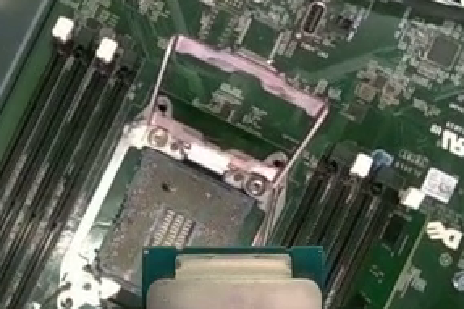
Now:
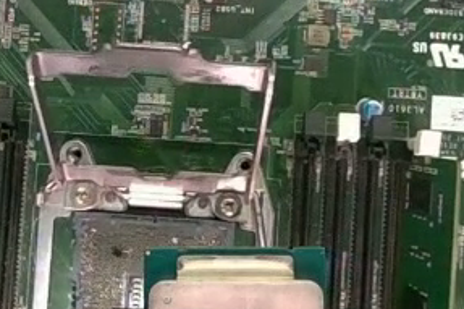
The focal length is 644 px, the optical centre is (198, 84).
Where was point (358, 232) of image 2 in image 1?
[338, 241]
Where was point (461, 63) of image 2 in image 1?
[461, 152]
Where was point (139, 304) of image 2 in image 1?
[166, 229]
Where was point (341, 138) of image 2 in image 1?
[354, 170]
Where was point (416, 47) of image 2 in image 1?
[433, 128]
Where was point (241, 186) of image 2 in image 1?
[270, 176]
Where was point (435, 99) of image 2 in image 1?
[432, 170]
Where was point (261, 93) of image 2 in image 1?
[313, 118]
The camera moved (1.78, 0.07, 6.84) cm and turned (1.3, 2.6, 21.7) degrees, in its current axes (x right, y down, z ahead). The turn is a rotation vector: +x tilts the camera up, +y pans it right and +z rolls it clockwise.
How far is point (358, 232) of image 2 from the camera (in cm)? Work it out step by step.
Same point in image 1: (338, 241)
Lens distortion: small
Corrected for the turn = (338, 241) rotated by (-1.3, -2.6, -21.7) degrees = (359, 197)
Parallax in y = 197 − 232 = -35 px
Pixels from centre = 197 − 84 = 113 px
Depth = (focal length × move down − pixels from centre × move ahead) / parallax = (644 × 0.07 − 113 × 6.84) / (-35) = (45.08 − 772.92) / (-35) = -727.84 / (-35) = 20.8 cm
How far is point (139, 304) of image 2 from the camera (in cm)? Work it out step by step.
Same point in image 1: (166, 229)
Lens distortion: small
Corrected for the turn = (166, 229) rotated by (-1.3, -2.6, -21.7) degrees = (196, 251)
Parallax in x = 196 − 139 = 57 px
Pixels from centre = 196 − 198 = -2 px
Depth = (focal length × move right − pixels from centre × move ahead) / parallax = (644 × 1.78 − (-2) × 6.84) / 57 = (1146.32 − (-13.68)) / 57 = 1160 / 57 = 20.4 cm
